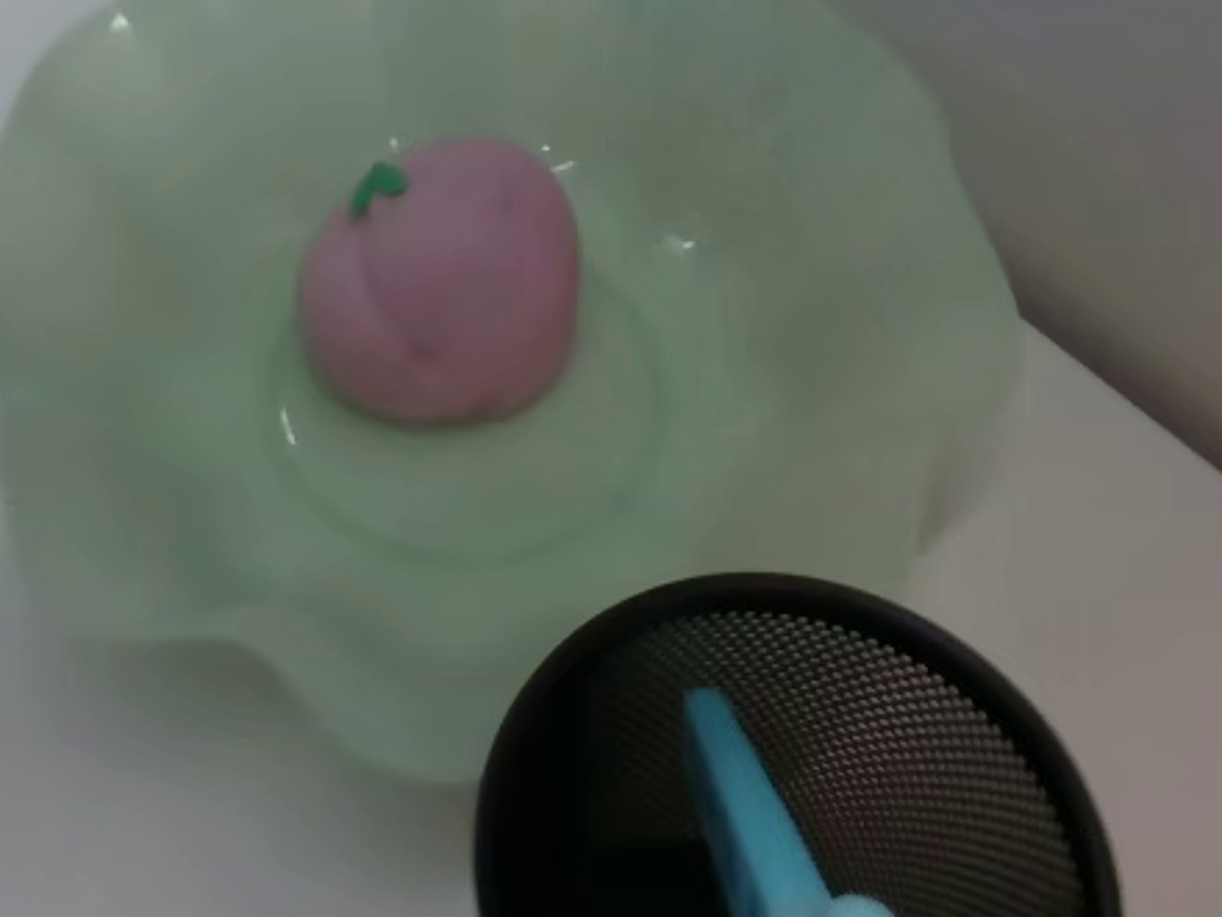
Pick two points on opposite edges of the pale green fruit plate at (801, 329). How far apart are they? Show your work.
True size ≈ 21.6 cm
Edge pixels: (11, 508), (930, 100)
Apparent size = √((930 - 11)² + (508 - 100)²) = 1005 px
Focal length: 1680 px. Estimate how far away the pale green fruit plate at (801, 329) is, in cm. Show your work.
Distance = focal length × true size / apparent size = 1680 × 21.6 / 1005 = 36.1 cm
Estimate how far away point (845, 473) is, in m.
0.36
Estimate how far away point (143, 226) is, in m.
0.39
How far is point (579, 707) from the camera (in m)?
0.25
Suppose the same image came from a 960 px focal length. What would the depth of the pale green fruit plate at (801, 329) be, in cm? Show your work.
Distance = focal length × true size / apparent size = 960 × 21.6 / 1005 = 20.6 cm
